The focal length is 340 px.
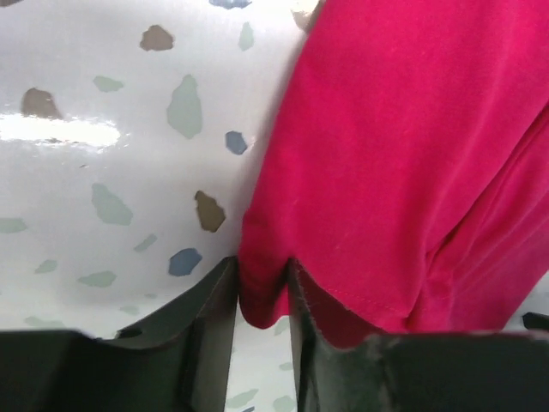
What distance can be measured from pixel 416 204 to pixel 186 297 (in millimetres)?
110

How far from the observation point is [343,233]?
154 mm

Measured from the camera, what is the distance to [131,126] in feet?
0.375

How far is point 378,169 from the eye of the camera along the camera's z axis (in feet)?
0.475

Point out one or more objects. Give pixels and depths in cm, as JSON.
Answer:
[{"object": "pink cloth", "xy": [403, 154], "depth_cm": 14.5}]

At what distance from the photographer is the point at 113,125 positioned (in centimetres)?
11.3

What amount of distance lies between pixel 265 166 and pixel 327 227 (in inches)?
1.64

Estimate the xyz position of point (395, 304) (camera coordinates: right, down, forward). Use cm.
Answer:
(5.9, 4.9, 17.0)

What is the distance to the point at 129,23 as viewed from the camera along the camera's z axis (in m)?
0.101

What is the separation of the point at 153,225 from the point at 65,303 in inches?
1.99

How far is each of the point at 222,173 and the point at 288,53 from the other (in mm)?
50

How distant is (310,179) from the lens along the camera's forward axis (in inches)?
5.47

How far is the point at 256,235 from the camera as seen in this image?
139 mm

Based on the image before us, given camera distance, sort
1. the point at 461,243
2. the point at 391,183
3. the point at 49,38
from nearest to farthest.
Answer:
the point at 49,38 → the point at 391,183 → the point at 461,243

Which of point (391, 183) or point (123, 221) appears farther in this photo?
point (391, 183)

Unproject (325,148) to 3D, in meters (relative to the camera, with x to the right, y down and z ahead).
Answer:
(0.018, -0.024, 0.134)

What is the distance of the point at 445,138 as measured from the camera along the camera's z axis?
0.469 feet

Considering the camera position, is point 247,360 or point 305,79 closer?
point 305,79
